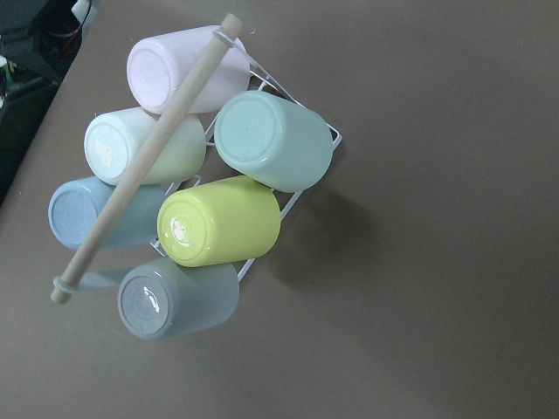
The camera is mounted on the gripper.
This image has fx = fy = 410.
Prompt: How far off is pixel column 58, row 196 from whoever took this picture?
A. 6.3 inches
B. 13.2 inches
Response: B.

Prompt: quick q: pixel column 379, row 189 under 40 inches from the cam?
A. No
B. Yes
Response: B.

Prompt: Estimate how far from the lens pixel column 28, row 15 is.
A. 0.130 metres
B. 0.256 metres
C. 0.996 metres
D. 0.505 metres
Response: D.

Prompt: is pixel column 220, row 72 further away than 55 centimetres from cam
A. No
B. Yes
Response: A.

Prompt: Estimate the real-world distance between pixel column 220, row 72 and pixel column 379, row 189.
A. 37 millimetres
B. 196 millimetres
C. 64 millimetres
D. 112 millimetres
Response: B.

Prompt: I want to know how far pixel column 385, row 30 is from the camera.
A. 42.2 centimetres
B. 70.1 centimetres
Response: A.

